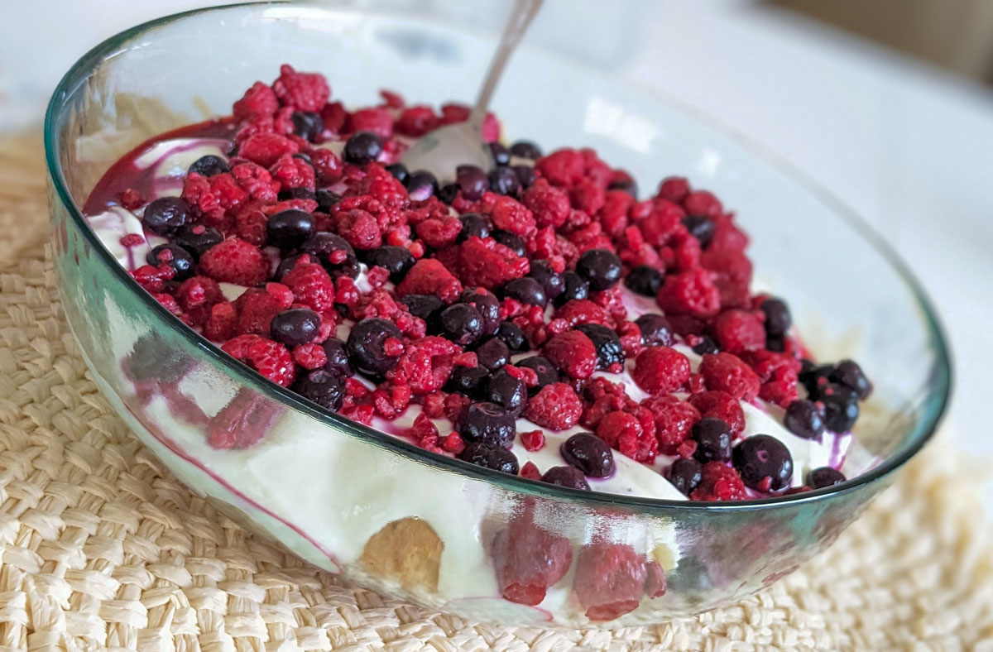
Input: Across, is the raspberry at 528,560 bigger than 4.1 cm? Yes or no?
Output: no
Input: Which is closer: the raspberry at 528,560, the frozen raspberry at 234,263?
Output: the raspberry
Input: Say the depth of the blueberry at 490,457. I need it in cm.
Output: around 37.4 cm
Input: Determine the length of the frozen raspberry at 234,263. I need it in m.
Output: around 0.019 m
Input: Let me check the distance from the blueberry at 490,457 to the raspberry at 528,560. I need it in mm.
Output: around 31 mm
